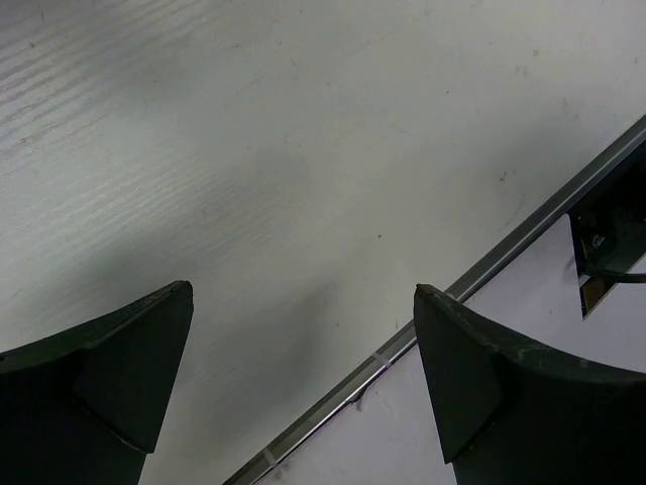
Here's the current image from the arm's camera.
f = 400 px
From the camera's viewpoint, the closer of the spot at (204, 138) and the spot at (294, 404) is the spot at (204, 138).
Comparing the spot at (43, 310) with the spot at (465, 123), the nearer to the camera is the spot at (43, 310).
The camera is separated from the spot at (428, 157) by 247mm.
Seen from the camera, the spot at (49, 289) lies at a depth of 170mm.
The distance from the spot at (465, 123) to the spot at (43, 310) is 255mm.
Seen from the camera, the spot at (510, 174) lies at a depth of 283mm.
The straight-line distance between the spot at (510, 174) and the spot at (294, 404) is 217mm.
